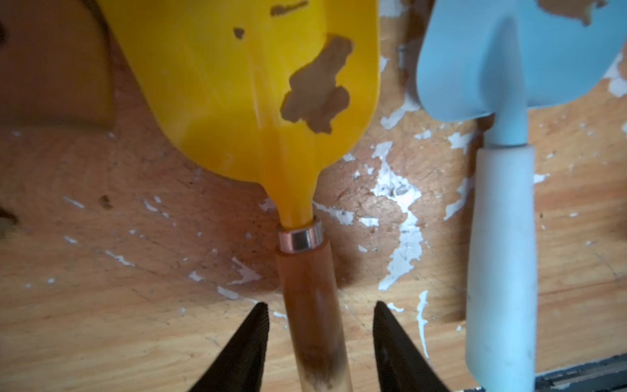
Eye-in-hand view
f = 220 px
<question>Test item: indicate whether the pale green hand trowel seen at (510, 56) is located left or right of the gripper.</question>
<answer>right</answer>
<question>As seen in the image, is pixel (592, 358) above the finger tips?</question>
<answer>no</answer>
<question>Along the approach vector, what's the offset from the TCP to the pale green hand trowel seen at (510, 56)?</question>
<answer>2.4 cm</answer>
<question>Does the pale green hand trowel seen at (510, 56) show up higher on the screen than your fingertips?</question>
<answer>yes</answer>
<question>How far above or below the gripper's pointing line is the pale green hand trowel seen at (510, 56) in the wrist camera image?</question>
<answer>up 9.2 cm</answer>
